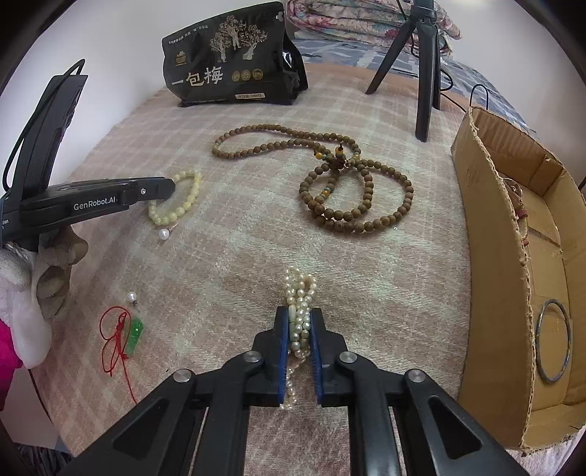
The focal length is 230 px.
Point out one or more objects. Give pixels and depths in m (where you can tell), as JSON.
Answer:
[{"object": "open cardboard box", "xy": [486, 256], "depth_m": 0.097}, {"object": "white pearl multi-strand bracelet", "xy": [301, 285]}]

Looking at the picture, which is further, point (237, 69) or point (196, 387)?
point (237, 69)

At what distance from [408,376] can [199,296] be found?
125 mm

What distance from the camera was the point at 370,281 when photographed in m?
0.128

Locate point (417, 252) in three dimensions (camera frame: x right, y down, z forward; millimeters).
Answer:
(81, -1, 134)

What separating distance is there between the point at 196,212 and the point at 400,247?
0.155 meters

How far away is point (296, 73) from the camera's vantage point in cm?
23.1

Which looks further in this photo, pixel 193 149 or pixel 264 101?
pixel 264 101

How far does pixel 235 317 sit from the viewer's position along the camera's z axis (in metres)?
0.126

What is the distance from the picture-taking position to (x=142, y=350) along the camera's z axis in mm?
119

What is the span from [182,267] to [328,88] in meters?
0.317

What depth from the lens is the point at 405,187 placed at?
0.159 m

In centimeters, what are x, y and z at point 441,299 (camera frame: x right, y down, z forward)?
(9.1, 2.8, 11.7)

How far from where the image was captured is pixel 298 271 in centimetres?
13.5

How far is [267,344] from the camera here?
88 mm

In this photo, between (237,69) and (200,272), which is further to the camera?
(237,69)

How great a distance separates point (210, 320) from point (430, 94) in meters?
0.308

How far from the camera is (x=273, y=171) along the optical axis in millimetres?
182
